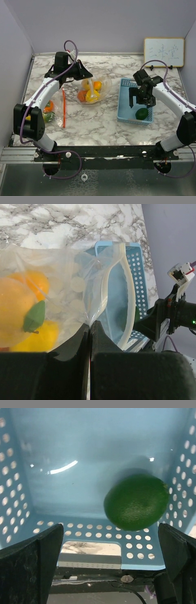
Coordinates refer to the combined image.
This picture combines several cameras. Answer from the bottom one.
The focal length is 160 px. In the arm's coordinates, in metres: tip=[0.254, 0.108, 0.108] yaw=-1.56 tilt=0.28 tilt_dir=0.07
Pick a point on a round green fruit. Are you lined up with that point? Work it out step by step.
Round green fruit: pixel (135, 502)
Where the gripper would land: (112, 498)
Offset right in the image ~ 0.027 m
Offset up in the image ~ 0.001 m
Image right, in the arm's axes = (cos(yaw), sin(yaw)) = (cos(-1.56), sin(-1.56)) = (0.011, -1.000)
Image up, in the arm's axes = (-sin(yaw), cos(yaw)) = (1.000, 0.011)
Move = offset right * image right + offset up * image up = 0.027 * (0.011, -1.000) + 0.001 * (1.000, 0.011) = (0.001, -0.027) m
New position = tip + move = (0.254, 0.108) + (0.001, -0.027) = (0.255, 0.081) m
Length of the move = sqrt(0.001**2 + (-0.027)**2) = 0.027 m
Lined up (within 0.02 m)? 0.027 >= 0.02, so no
